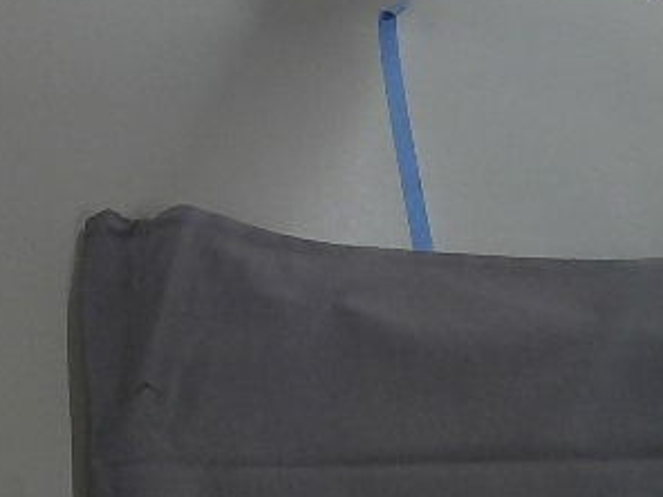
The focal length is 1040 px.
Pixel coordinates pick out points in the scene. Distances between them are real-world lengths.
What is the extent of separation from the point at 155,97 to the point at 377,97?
0.108 meters

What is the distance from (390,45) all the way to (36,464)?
279 millimetres

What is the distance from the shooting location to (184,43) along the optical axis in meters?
0.488

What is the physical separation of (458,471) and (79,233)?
17.8cm

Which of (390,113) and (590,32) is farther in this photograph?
(590,32)

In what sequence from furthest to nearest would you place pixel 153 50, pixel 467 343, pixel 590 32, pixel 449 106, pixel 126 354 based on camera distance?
pixel 590 32, pixel 449 106, pixel 153 50, pixel 467 343, pixel 126 354

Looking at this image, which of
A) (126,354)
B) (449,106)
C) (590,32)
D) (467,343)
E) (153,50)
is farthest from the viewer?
(590,32)

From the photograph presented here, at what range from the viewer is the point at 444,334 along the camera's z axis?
44.5 cm

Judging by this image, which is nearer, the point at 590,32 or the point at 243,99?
the point at 243,99

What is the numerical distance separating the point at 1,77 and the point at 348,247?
0.535 ft

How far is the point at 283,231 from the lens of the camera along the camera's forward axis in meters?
0.448

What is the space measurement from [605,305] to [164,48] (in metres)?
0.232

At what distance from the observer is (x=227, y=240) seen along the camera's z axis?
435 mm

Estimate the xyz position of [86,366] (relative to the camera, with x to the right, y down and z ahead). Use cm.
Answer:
(-9.2, 4.4, 38.4)

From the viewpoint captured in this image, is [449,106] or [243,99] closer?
[243,99]

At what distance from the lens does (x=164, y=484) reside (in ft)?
1.201

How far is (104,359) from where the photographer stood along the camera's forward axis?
387mm

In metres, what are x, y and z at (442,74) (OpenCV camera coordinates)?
(0.054, -0.085, 0.531)

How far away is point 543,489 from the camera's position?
1.370 ft

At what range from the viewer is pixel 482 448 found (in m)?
0.419

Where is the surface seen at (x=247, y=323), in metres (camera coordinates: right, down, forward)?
(-0.034, 0.030, 0.416)

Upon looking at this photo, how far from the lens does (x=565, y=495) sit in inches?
16.50

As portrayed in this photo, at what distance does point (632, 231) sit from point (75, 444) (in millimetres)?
291
